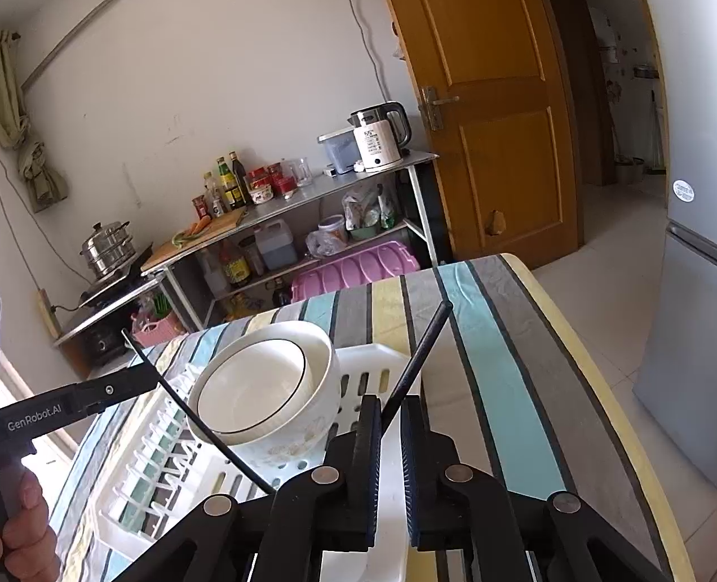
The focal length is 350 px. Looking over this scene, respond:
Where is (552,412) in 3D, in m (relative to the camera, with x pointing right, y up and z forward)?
(0.161, -0.100, 0.244)

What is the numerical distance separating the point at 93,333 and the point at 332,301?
4.428ft

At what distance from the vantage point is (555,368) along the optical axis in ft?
0.92

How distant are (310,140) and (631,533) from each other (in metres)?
1.56

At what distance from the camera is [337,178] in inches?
50.58

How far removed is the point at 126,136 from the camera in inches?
47.39

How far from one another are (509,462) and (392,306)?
10.39 inches

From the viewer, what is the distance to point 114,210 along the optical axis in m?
1.33

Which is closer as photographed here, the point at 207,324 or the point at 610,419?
the point at 610,419

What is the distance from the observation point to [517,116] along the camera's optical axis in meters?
1.19

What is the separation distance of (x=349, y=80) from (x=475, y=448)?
1501mm

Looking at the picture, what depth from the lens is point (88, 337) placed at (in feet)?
3.94

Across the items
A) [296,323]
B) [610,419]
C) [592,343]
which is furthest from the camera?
[592,343]

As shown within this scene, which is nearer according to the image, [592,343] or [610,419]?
[610,419]

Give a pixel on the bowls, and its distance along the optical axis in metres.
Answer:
[254, 392], 0.300 metres

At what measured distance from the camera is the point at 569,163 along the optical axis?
132.2 cm

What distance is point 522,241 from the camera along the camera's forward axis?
4.780 ft

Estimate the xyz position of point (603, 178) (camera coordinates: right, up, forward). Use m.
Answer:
(1.920, 0.949, 2.160)
